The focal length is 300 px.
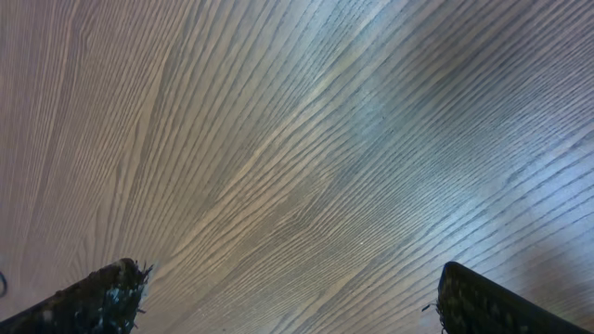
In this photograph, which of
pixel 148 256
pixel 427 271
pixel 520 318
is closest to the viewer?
pixel 520 318

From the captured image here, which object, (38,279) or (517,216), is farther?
(38,279)

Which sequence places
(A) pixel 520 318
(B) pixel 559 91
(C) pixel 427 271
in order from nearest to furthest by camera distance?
(A) pixel 520 318 < (B) pixel 559 91 < (C) pixel 427 271

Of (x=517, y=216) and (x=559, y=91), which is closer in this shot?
(x=559, y=91)

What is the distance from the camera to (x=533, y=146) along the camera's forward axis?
22.4 cm

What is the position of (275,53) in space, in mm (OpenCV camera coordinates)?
(-16, -95, 253)

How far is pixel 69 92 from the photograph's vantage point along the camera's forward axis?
1.124 ft

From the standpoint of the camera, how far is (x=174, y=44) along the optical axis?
277 mm

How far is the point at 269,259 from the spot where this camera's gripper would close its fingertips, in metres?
0.276

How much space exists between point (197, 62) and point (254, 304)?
12.26 inches

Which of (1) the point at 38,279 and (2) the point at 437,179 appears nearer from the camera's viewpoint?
(2) the point at 437,179

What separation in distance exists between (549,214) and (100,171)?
1.570 ft

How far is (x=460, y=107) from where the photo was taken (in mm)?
228

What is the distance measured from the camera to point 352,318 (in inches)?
14.14

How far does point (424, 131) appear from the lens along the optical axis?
0.243m

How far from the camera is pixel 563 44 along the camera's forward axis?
0.195 meters

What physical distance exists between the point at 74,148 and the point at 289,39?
1.043 feet

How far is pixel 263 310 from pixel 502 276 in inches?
11.12

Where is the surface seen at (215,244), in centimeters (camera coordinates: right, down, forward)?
(-9.8, 9.8, 37.6)

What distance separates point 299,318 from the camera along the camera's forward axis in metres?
0.389

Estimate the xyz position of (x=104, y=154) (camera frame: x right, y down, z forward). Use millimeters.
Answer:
(-234, -14, 368)

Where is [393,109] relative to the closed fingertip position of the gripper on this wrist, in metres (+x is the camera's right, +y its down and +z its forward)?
(0.080, -0.081, 0.149)

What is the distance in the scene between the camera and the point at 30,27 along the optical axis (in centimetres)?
32.0

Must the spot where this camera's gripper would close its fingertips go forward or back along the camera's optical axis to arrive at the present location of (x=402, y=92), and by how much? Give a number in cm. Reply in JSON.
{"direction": "forward", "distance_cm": 14.1}

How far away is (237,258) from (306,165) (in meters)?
0.167

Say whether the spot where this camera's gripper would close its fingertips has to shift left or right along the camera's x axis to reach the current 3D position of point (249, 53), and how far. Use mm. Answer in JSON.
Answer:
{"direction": "left", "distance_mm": 39}

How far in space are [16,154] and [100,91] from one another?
0.708 feet
